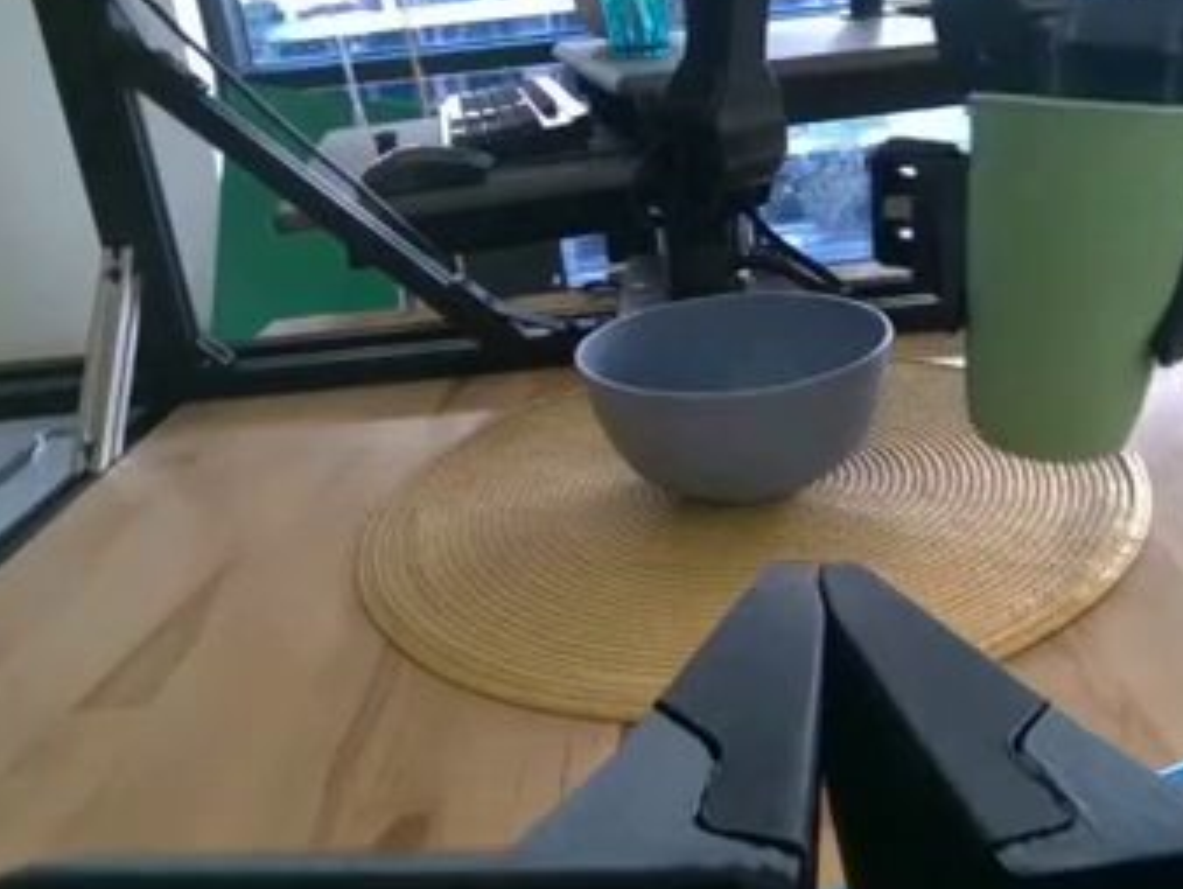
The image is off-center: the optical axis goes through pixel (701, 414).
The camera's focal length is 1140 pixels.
> With axes x right, y up, z backward, give the vector in metres that goes from the camera to the green cup.
(0.117, 0.080, -0.365)
